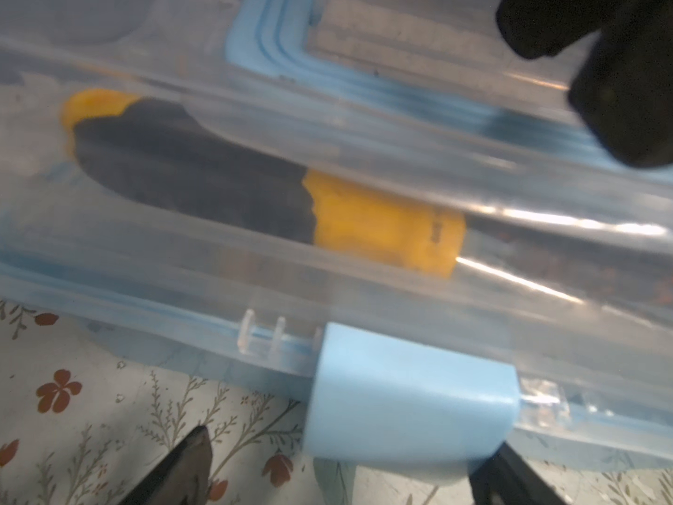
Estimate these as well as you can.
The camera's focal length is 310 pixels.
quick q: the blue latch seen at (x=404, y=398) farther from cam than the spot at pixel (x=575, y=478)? No
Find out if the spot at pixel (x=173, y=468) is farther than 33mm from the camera Yes
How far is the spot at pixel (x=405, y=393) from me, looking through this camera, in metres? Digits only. 0.071
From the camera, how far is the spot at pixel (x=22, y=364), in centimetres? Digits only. 14.1
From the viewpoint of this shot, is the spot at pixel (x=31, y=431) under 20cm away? Yes
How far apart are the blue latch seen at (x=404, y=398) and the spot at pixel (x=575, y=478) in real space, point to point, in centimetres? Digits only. 13.7
